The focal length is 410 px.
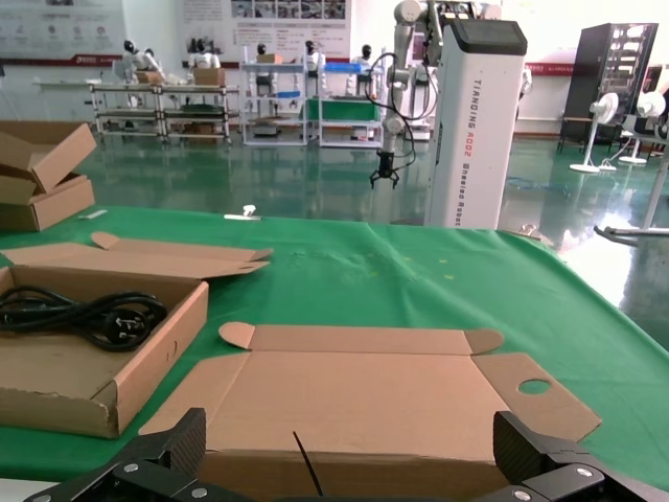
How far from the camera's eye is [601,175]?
3.980 metres

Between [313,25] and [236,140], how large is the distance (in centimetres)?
160.7

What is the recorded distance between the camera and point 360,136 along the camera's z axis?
4.656 m

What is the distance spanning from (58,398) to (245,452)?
0.496 feet

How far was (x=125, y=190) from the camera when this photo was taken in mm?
3011

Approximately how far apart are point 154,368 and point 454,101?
1.406m

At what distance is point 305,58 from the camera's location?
4333mm

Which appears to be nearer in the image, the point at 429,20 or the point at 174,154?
the point at 429,20

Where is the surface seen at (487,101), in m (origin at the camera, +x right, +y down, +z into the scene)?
(0.533, -0.531, 1.435)

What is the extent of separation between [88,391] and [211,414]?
0.458 feet

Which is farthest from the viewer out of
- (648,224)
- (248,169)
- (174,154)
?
(174,154)

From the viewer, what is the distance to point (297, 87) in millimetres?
4622

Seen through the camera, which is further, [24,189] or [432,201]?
[432,201]

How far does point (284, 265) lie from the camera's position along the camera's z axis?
62.8 cm

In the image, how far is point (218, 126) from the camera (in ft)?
15.428

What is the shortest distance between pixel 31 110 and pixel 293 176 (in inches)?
135.35

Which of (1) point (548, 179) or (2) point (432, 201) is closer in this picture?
(2) point (432, 201)

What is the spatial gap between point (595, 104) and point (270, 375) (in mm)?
4710

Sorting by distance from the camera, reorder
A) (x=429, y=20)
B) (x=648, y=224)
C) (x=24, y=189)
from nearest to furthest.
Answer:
1. (x=24, y=189)
2. (x=429, y=20)
3. (x=648, y=224)

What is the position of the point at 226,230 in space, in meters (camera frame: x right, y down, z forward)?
(-0.203, -0.041, 0.757)

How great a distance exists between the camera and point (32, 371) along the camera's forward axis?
384 millimetres

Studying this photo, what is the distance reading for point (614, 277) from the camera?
2.043 m

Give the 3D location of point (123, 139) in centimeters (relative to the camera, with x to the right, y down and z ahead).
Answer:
(-243.1, -129.2, 464.8)
